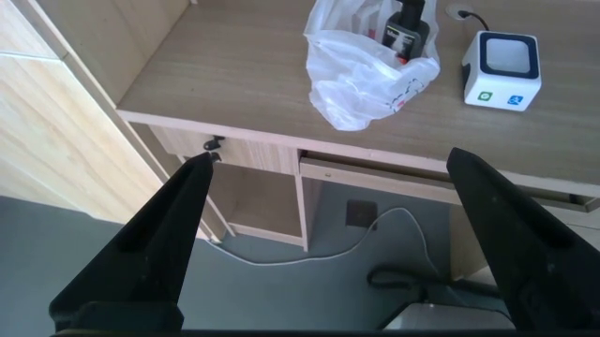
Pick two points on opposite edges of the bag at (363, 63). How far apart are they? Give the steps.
Physical span ≈ 19.5 cm
Endpoints: (306, 66), (438, 60)
Span in pixels = √((438 - 306)² + (66 - 60)²) = 132 px
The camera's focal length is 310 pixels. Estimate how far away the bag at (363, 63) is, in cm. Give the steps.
Depth = focal length · physical span / span in pixels = 310 · 19.5 / 132 = 45.8 cm
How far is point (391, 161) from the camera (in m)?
0.487
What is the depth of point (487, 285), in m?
1.041
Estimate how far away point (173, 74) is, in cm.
57.1
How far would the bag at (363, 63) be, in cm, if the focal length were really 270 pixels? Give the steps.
Depth = focal length · physical span / span in pixels = 270 · 19.5 / 132 = 39.9 cm
